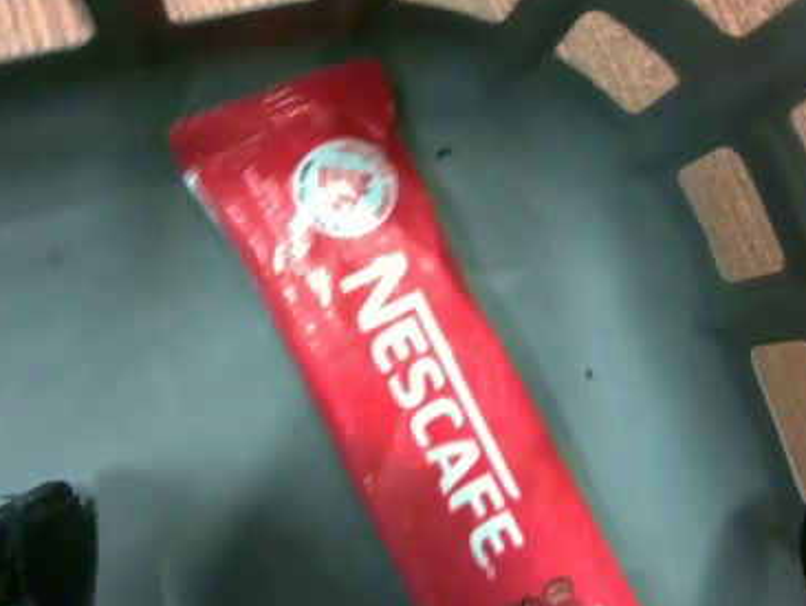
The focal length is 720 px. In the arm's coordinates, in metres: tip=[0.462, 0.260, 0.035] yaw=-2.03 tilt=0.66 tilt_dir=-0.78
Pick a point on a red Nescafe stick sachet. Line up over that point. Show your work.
Red Nescafe stick sachet: at (410, 399)
Going straight down, the gripper lands at: (427, 504)
Gap right in the picture ≈ -0.003 m
Gap up in the picture ≈ 0.015 m
Picture right, in the arm's axes = (cos(yaw), sin(yaw)) = (cos(-2.03), sin(-2.03)) = (-0.443, -0.896)
Picture up, in the arm's axes = (-sin(yaw), cos(yaw)) = (0.896, -0.443)
Move = gap right × picture right + gap up × picture up = -0.003 × (-0.443, -0.896) + 0.015 × (0.896, -0.443) = (0.015, -0.004) m
Goal = tip + move = (0.462, 0.260) + (0.015, -0.004) = (0.477, 0.256) m
Length of the move = √(0.015² + (-0.004)²) = 0.016 m
Lined up to begin with (within 0.02 m)? 0.016 < 0.02, so yes
